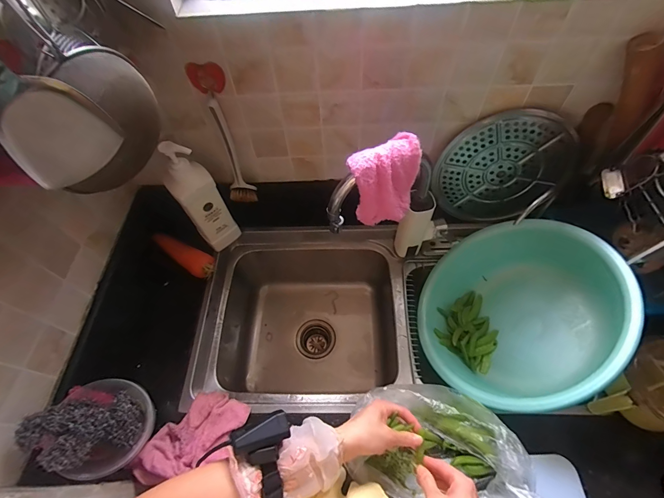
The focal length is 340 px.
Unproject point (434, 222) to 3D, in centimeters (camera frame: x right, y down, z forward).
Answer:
(23.3, -6.0, 76.2)

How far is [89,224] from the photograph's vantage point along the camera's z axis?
0.641 meters

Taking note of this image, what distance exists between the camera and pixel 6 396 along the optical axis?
48.0 cm

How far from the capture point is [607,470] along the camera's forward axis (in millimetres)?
574

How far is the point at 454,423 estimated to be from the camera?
0.525 metres

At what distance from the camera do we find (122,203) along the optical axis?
731 millimetres

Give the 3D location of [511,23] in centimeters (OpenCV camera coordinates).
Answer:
(27.1, -33.9, 50.5)

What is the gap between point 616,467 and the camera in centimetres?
58.5

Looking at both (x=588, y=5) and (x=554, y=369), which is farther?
(x=554, y=369)

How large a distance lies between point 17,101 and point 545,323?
2.935 feet

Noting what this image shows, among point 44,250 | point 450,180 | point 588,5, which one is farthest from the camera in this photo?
point 450,180

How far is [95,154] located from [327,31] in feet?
1.238

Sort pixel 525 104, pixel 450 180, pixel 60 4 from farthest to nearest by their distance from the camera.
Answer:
1. pixel 450 180
2. pixel 525 104
3. pixel 60 4

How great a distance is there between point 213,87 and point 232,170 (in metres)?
0.182

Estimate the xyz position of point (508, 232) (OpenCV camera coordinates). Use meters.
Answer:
(0.394, -0.038, 0.750)

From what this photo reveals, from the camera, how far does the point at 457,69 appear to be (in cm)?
56.8

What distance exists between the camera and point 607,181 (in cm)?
58.2

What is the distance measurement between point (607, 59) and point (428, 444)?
0.710 metres

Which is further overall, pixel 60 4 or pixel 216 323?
pixel 216 323

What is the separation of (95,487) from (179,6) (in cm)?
72.4

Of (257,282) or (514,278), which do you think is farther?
(257,282)

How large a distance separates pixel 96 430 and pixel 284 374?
467 mm

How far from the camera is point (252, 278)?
0.981 meters
